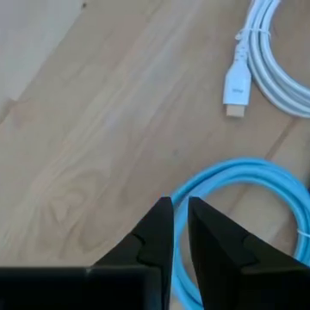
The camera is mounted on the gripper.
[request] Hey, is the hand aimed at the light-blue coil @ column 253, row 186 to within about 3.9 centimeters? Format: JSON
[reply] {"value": false}
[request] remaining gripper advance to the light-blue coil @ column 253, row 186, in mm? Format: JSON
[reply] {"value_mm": 113}
